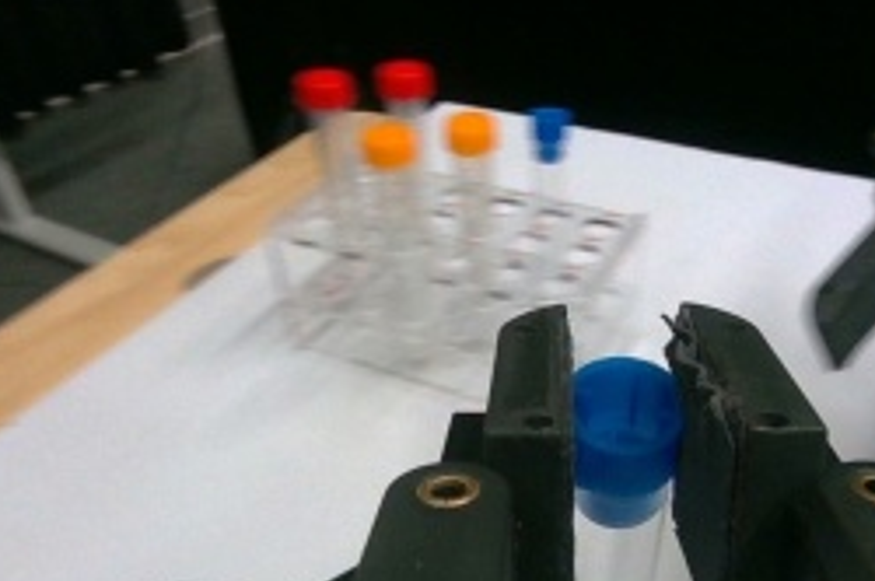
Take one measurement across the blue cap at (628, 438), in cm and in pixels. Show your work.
Actual span ≈ 2.2 cm
Endpoints: (628, 358), (628, 526)
Span in pixels = 526 − 358 = 168 px
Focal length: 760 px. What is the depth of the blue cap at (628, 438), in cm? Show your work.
Distance from the camera = focal length × actual span / span in pixels = 760 × 2.2 / 168 = 10.0 cm
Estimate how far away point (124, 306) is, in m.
0.442
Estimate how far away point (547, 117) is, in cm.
32.3
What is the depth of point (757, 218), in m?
0.483
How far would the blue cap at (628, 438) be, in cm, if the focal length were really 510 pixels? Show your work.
Distance from the camera = focal length × actual span / span in pixels = 510 × 2.2 / 168 = 6.7 cm
